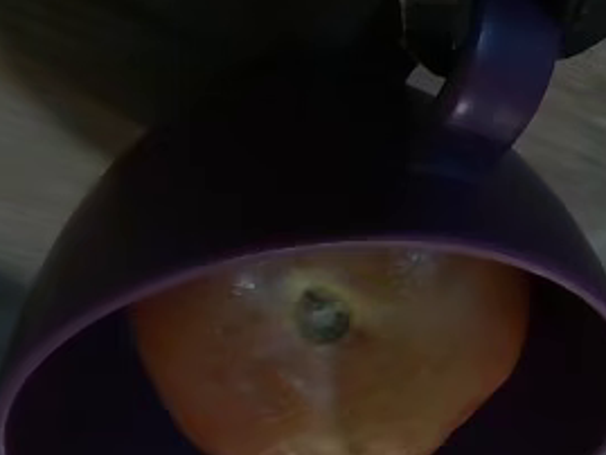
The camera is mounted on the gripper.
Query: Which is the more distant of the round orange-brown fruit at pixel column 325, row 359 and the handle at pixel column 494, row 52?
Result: The round orange-brown fruit
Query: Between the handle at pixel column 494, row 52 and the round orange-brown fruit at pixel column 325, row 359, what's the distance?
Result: 6.4 cm
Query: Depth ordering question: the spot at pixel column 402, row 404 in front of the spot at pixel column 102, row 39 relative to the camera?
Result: Yep
